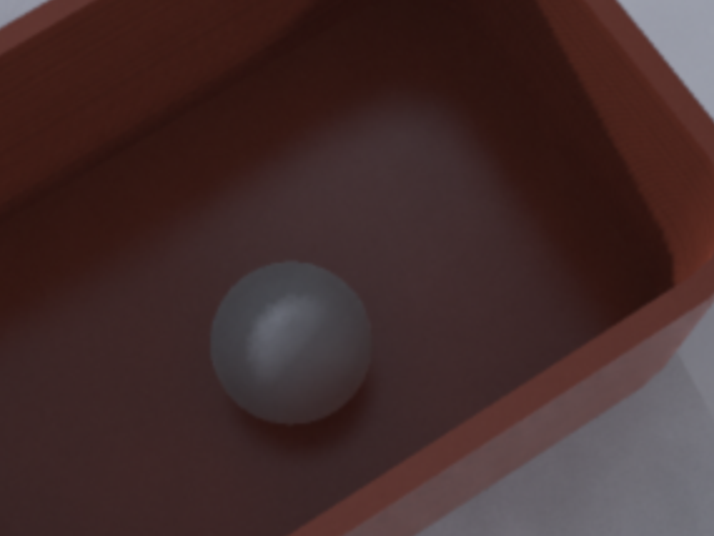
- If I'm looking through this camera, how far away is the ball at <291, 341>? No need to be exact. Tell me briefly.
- Roughly 12 in from the viewpoint.
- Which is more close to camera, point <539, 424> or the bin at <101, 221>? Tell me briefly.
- Point <539, 424>, by the look of it.
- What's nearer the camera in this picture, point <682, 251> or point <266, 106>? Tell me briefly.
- Point <682, 251> is closer.
